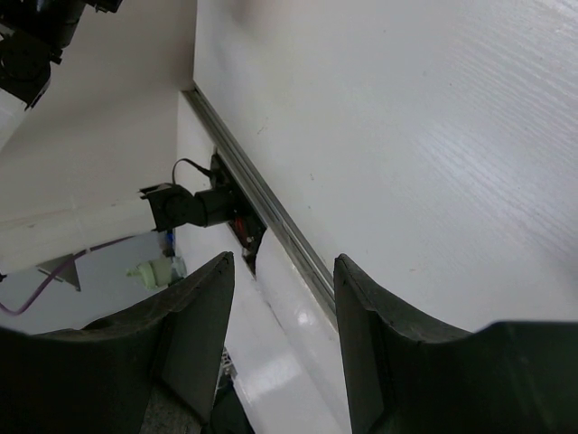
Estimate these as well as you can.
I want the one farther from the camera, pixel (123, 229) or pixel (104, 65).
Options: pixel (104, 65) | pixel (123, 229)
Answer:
pixel (104, 65)
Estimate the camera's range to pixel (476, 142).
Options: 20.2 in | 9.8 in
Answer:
9.8 in
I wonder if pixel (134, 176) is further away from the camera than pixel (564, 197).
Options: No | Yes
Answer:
Yes
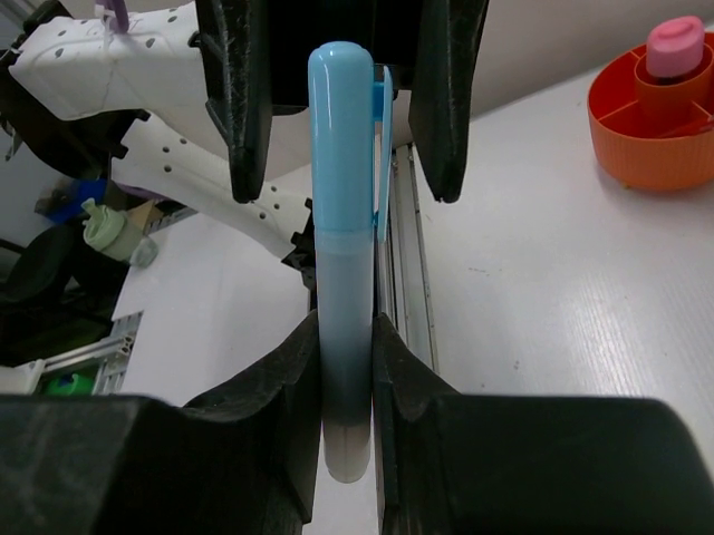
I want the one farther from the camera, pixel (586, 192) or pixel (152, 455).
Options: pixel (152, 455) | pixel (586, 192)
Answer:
pixel (586, 192)
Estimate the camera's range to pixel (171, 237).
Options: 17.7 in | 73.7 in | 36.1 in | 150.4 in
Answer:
36.1 in
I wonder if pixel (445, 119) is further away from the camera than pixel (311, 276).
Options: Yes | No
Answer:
No
